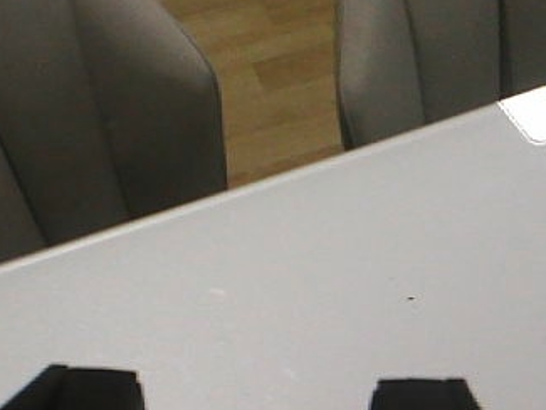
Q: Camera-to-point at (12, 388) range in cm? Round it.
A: 68 cm
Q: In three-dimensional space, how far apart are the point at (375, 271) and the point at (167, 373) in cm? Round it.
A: 20 cm
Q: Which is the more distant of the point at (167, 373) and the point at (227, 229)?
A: the point at (227, 229)
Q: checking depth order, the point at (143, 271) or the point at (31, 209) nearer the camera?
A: the point at (143, 271)
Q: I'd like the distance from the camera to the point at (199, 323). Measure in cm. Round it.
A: 70 cm
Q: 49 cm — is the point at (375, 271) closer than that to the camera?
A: no
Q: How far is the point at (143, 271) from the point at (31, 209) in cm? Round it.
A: 37 cm
